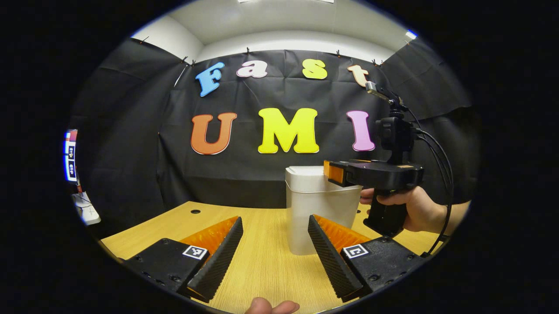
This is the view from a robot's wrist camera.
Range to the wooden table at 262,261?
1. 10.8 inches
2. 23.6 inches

1. 10.8 inches

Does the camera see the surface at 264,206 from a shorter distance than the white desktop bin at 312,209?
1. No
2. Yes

1. No

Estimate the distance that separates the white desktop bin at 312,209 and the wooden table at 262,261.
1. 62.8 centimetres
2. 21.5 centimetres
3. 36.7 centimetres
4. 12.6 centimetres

2. 21.5 centimetres

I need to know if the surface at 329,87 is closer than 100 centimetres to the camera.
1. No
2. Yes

2. Yes

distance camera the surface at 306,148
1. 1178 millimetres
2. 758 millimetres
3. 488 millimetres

2. 758 millimetres

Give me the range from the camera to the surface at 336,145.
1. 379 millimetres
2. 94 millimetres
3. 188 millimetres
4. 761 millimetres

4. 761 millimetres

